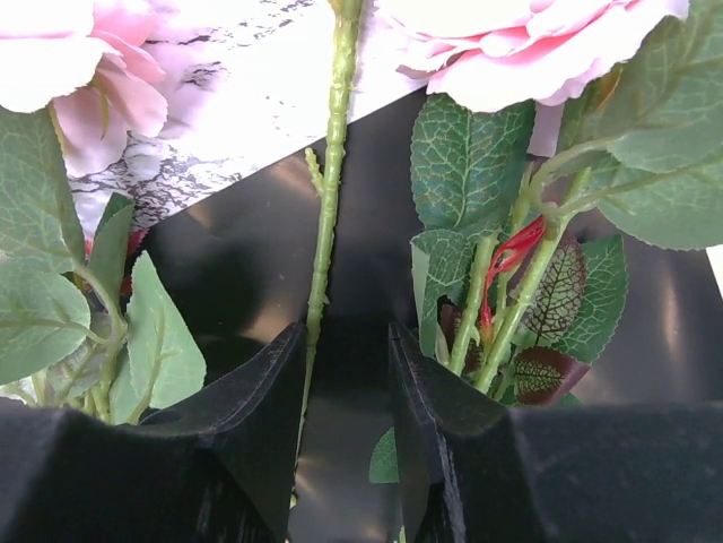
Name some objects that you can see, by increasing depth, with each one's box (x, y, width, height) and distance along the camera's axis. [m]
1. green plastic flower stem: [530, 138, 82, 58], 0.089 m
2. pink artificial flower: [377, 0, 313, 112], 0.090 m
3. pink artificial flower: [0, 0, 167, 176], 0.092 m
4. green plastic flower stem: [559, 171, 120, 43], 0.095 m
5. green plastic flower stem: [476, 170, 114, 224], 0.119 m
6. green plastic flower stem: [448, 234, 49, 142], 0.122 m
7. green plastic flower stem: [31, 371, 15, 35], 0.123 m
8. green plastic flower stem: [6, 382, 31, 24], 0.124 m
9. green plastic flower stem: [73, 262, 55, 146], 0.126 m
10. green plastic flower stem: [496, 164, 37, 149], 0.127 m
11. green plastic flower stem: [53, 347, 43, 60], 0.128 m
12. green plastic flower stem: [302, 0, 61, 414], 0.134 m
13. green plastic flower stem: [88, 383, 23, 40], 0.137 m
14. green plastic flower stem: [305, 148, 18, 50], 0.137 m
15. green plastic flower stem: [82, 391, 14, 26], 0.138 m
16. green plastic flower stem: [491, 365, 23, 37], 0.144 m
17. black plastic sheet: [146, 92, 577, 451], 0.148 m

